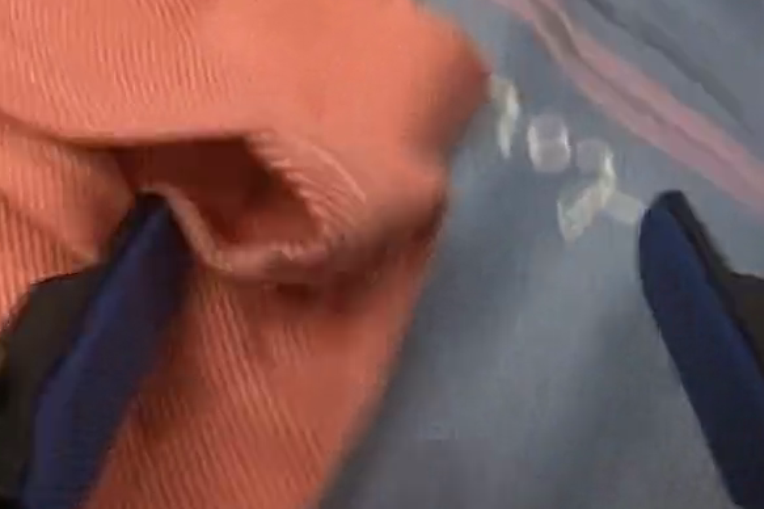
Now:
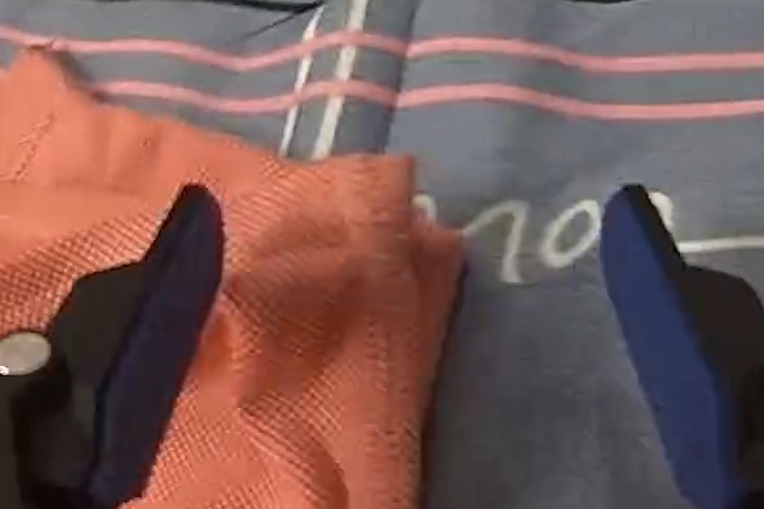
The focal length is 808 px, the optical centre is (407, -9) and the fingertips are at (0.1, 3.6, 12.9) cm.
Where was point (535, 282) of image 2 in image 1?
[513, 160]
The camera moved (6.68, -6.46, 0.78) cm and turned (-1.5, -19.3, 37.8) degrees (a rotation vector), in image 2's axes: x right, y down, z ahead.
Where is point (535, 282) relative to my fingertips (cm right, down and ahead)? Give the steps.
Match in image 1: (513, 160)
Lens distortion: large, but it mostly cancels out here
With the camera's turn undone = (513, 160) rotated by (1.5, 19.3, -37.8) degrees = (883, -48)
Shift in x = 883 - 535 = 348 px
Pixels from centre = 883 - 407 = 476 px
Depth = (focal length * move right - pixels from centre * move ahead) / shift = (808 * 6.68 - 476 * 0.78) / 348 = (5397.44 - 371.28) / 348 = 5026.16 / 348 = 14.4 cm
Right of the camera: about 2.4 cm
Down from the camera: about 5.5 cm
From the fingertips = (right, down, depth) - fingertips = (2.4, 5.5, 14.4) - (0.1, 3.6, 12.9) = (2.3, 1.9, 1.5) cm
Is that point where the fingertips would close? no
